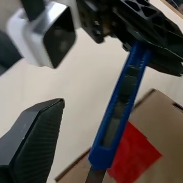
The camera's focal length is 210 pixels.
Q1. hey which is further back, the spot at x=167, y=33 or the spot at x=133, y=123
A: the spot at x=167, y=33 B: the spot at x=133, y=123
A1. B

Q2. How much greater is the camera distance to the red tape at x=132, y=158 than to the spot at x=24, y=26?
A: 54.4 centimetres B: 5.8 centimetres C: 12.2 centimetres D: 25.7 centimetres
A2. B

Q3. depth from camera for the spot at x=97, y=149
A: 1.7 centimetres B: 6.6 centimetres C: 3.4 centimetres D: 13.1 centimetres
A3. D

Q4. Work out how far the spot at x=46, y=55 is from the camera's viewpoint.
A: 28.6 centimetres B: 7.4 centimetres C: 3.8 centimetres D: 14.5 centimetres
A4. D

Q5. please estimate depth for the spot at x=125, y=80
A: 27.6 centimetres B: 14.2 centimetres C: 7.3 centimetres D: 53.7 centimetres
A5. B

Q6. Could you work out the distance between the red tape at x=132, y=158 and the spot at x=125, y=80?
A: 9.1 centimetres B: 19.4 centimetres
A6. A

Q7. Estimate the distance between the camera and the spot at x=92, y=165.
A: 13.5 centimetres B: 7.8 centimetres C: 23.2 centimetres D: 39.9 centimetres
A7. A

